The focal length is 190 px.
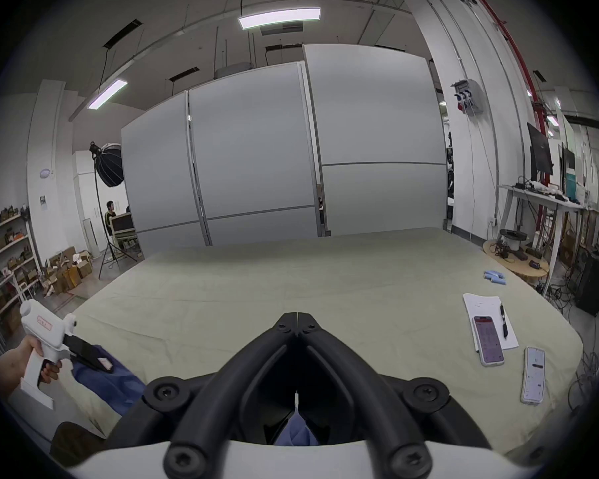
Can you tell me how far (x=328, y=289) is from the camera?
0.605 metres

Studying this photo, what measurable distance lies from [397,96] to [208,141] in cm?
162.5

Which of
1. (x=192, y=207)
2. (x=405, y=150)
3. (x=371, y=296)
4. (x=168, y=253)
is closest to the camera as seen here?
(x=371, y=296)

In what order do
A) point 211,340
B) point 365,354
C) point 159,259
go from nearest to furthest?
point 365,354, point 211,340, point 159,259

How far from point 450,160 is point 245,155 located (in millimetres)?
3293

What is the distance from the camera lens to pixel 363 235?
107.2 cm

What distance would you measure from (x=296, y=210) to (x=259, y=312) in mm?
1056

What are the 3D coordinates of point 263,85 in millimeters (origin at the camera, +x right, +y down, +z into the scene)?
(-280, -1222, 1158)

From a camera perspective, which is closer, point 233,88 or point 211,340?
point 211,340

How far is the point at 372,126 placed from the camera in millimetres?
1235

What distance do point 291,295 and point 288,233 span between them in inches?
38.46

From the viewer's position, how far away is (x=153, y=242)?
161.5 centimetres

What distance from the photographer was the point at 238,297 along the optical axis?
0.610 meters

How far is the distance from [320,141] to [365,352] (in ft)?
4.474

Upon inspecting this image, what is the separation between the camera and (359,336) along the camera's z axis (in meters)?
0.406

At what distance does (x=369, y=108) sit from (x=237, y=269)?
4.836 feet

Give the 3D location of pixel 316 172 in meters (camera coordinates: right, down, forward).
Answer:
(0.132, -0.510, 1.374)

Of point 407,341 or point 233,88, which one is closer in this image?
point 407,341

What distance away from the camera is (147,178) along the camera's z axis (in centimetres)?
139.6

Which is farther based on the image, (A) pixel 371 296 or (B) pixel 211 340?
(A) pixel 371 296

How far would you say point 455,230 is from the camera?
198.4 cm

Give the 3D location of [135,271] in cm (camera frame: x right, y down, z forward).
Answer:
(-99.4, 19.8, 85.5)

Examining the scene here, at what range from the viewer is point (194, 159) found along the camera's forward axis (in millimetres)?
1360
